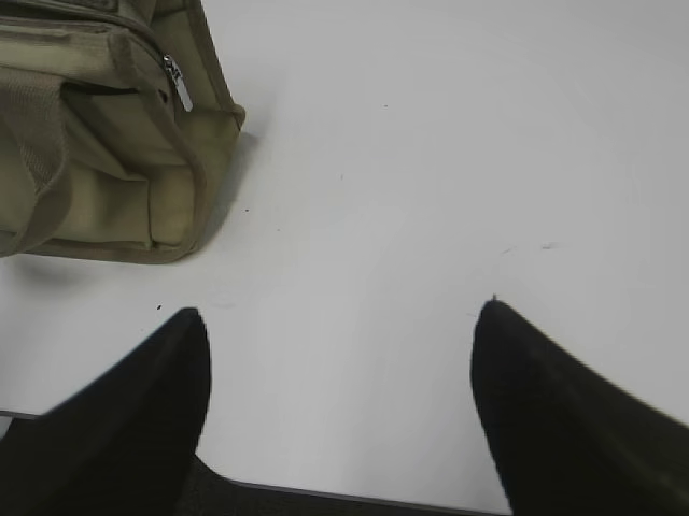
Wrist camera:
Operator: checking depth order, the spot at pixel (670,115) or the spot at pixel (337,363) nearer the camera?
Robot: The spot at pixel (337,363)
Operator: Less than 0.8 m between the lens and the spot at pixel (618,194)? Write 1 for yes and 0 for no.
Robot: 1
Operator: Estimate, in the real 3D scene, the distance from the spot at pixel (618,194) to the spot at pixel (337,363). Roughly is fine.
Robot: 0.25 m
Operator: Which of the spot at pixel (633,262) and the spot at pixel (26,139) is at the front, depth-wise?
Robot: The spot at pixel (26,139)
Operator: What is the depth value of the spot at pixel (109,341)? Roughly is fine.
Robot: 0.36 m
